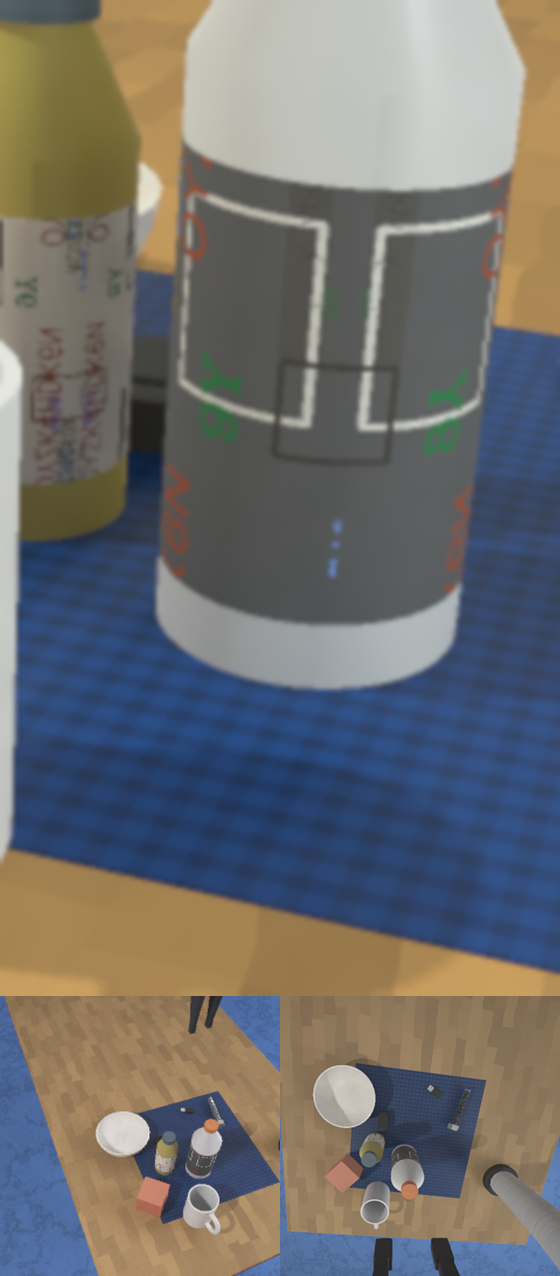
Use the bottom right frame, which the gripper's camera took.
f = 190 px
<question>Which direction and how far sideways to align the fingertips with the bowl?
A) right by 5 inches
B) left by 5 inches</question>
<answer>B</answer>
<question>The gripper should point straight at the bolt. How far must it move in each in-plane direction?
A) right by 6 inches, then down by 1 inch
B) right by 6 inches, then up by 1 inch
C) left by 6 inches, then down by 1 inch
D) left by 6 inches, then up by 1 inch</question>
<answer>B</answer>
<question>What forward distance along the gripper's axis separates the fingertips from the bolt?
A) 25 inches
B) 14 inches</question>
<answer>B</answer>
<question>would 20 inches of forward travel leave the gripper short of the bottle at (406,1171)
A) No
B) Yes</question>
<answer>A</answer>
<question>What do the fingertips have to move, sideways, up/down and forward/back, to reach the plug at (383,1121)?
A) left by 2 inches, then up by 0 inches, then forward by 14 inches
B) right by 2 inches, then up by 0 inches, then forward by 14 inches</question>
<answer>A</answer>
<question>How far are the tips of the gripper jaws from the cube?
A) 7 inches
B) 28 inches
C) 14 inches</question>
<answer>C</answer>
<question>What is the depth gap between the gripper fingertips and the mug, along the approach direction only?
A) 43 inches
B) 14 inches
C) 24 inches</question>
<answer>B</answer>
